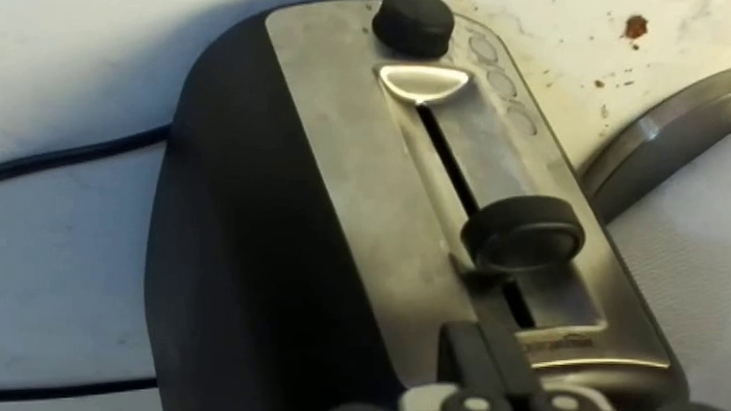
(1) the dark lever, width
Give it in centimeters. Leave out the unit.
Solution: 2.2
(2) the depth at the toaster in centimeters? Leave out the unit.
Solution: 24.0
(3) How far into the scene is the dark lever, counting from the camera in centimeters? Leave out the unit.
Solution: 20.9
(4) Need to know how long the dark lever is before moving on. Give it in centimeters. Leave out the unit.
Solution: 3.2
